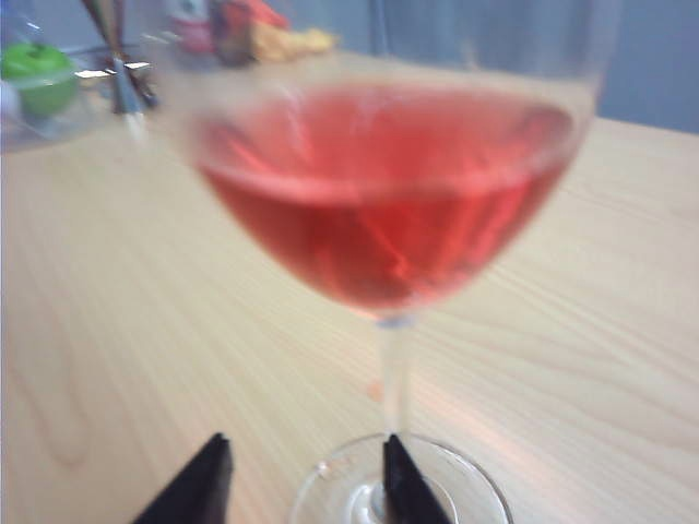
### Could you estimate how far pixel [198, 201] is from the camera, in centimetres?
42.2

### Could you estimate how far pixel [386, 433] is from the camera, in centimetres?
20.5

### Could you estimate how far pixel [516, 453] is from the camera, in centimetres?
19.7

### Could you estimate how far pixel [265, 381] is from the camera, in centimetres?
23.1

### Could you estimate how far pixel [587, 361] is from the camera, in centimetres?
24.3

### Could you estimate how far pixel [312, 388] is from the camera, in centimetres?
22.8

